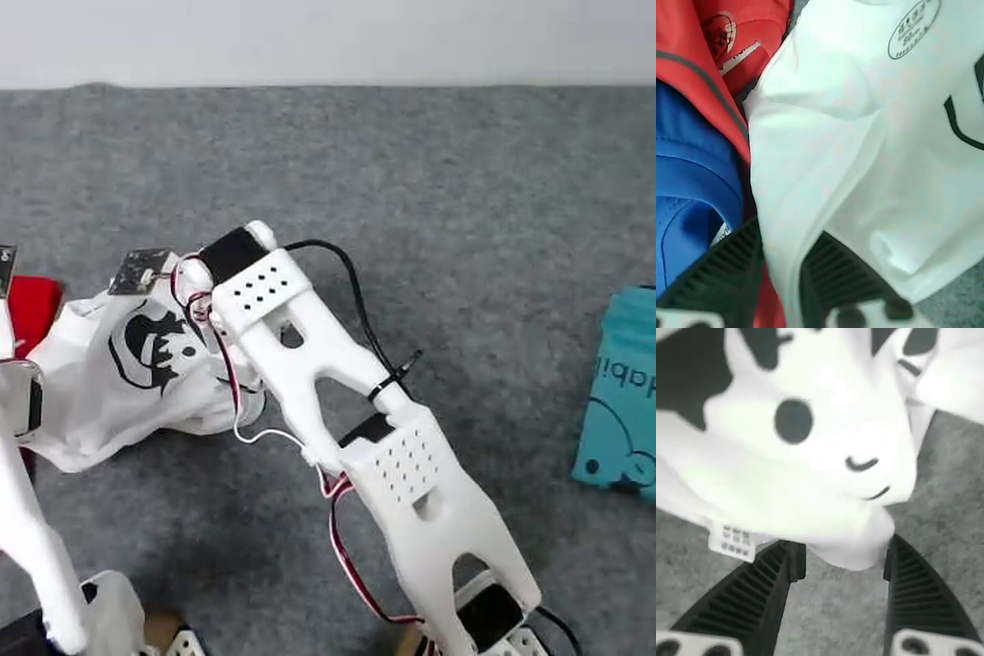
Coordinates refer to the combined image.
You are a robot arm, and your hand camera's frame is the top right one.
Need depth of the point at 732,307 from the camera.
~79 millimeters
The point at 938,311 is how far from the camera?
~190 millimeters
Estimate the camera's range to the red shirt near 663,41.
~134 millimeters
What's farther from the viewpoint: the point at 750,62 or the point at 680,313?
The point at 750,62
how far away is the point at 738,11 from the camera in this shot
~156 millimeters
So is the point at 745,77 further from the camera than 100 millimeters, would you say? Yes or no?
Yes
